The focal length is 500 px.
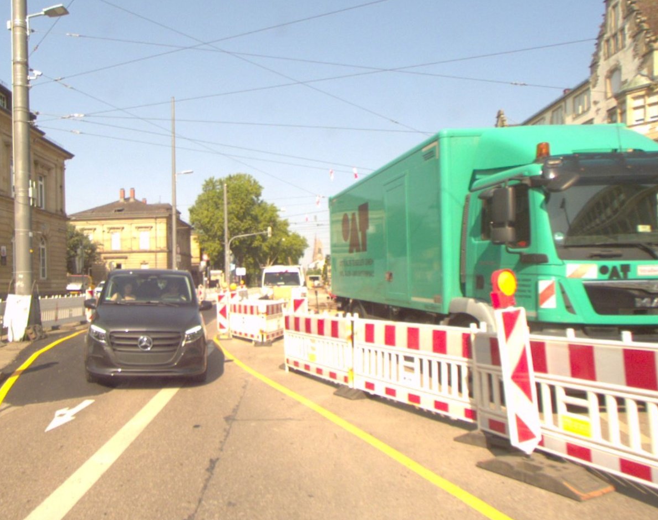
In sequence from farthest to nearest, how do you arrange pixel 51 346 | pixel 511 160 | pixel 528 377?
pixel 51 346 → pixel 511 160 → pixel 528 377

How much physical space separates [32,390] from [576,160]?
7.70 meters

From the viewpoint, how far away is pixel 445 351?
5592 millimetres

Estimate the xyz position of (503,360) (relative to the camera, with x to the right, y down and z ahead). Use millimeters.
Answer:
(1263, 781, 4292)

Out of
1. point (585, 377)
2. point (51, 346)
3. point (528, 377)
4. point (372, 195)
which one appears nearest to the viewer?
point (585, 377)

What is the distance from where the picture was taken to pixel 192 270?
73.1 meters

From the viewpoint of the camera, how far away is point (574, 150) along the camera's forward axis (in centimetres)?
665

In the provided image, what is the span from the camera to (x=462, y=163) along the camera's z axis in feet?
24.3

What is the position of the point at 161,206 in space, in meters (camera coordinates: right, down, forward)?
(-22.27, -7.17, 63.87)

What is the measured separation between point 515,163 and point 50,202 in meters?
29.9

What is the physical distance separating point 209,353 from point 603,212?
8000 millimetres

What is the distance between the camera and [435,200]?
24.9 ft

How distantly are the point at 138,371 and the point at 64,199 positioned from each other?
29.3 m

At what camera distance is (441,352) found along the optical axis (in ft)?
18.5

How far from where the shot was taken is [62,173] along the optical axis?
31.1m

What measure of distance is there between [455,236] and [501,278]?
1171mm

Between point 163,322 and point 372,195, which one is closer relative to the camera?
point 163,322

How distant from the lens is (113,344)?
671 centimetres

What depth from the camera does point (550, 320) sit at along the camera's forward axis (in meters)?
5.87

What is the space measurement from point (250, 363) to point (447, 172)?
217 inches

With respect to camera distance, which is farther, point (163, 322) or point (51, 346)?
point (51, 346)

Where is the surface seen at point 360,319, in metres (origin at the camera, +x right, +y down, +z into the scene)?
(0.54, 1.29, 11.31)

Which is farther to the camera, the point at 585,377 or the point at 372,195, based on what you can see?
the point at 372,195
